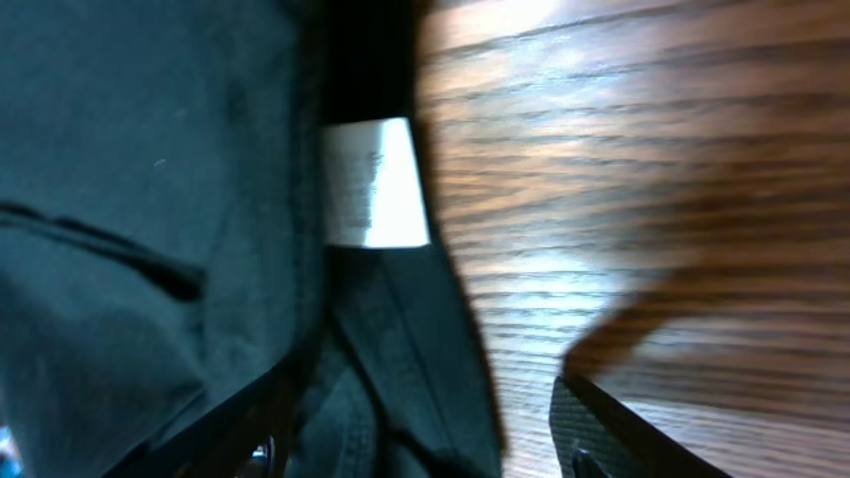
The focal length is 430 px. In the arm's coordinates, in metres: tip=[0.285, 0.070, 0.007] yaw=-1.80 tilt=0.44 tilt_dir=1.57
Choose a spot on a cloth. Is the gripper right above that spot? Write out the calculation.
Cloth: at (178, 286)
Where the gripper would land: (448, 347)
Offset right in the picture ≈ -0.080 m
Offset up in the picture ≈ 0.003 m
Picture right, in the arm's axes = (cos(yaw), sin(yaw)) = (cos(-1.80), sin(-1.80)) = (-0.227, -0.974)
Picture up, in the arm's axes = (-sin(yaw), cos(yaw)) = (0.974, -0.227)
Move = offset right * picture right + offset up * picture up = -0.080 * (-0.227, -0.974) + 0.003 * (0.974, -0.227) = (0.021, 0.077) m
Goal = tip + move = (0.285, 0.070) + (0.021, 0.077) = (0.306, 0.147) m
Length of the move = sqrt(0.021^2 + 0.077^2) = 0.080 m
Lined up (within 0.02 m)? 0.080 >= 0.02, so no
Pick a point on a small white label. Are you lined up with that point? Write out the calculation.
Small white label: at (373, 191)
Where the gripper would land: (448, 347)
Offset right in the picture ≈ -0.019 m
Offset up in the picture ≈ 0.040 m
Picture right, in the arm's axes = (cos(yaw), sin(yaw)) = (cos(-1.80), sin(-1.80)) = (-0.227, -0.974)
Picture up, in the arm's axes = (-sin(yaw), cos(yaw)) = (0.974, -0.227)
Move = offset right * picture right + offset up * picture up = -0.019 * (-0.227, -0.974) + 0.040 * (0.974, -0.227) = (0.043, 0.009) m
Goal = tip + move = (0.285, 0.070) + (0.043, 0.009) = (0.328, 0.079) m
Length of the move = sqrt(0.043^2 + 0.009^2) = 0.044 m
Lined up (within 0.02 m)? 0.044 >= 0.02, so no
